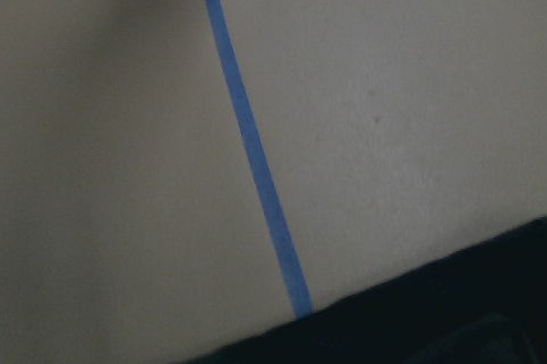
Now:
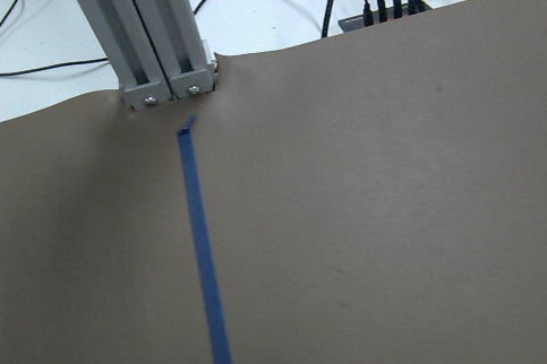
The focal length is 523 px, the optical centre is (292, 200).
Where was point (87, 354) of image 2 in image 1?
[119, 163]
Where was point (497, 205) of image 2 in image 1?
[519, 39]
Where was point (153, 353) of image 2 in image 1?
[186, 161]
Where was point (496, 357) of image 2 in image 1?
[523, 160]
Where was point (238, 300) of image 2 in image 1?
[269, 117]
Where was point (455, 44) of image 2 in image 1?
out of view
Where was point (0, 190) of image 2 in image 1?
[20, 27]
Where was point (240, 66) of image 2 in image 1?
out of view
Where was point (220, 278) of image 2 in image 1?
[250, 99]
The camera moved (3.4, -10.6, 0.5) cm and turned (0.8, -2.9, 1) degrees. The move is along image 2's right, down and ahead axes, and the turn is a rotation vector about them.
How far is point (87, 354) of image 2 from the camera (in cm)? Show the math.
Same point in image 1: (119, 163)
Lens distortion: small
With the camera's turn undone = (119, 163) rotated by (-0.8, 2.9, -1) degrees = (147, 174)
Parallax in y = 174 − 354 = -180 px
Pixels from centre = 174 − 200 = -26 px
Depth = (focal length × move down − pixels from centre × move ahead) / parallax = (523 × (-10.6) − (-26) × 0.5) / (-180) = (-5543.8 − (-13)) / (-180) = -5530.8 / (-180) = 30.7 cm
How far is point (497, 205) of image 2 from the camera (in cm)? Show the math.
Same point in image 1: (519, 39)
Lens distortion: small
With the camera's turn undone = (519, 39) rotated by (-0.8, 2.9, -1) degrees = (547, 39)
Parallax in y = 39 − 205 = -166 px
Pixels from centre = 39 − 200 = -161 px
Depth = (focal length × move down − pixels from centre × move ahead) / parallax = (523 × (-10.6) − (-161) × 0.5) / (-166) = (-5543.8 − (-80.5)) / (-166) = -5463.3 / (-166) = 32.9 cm
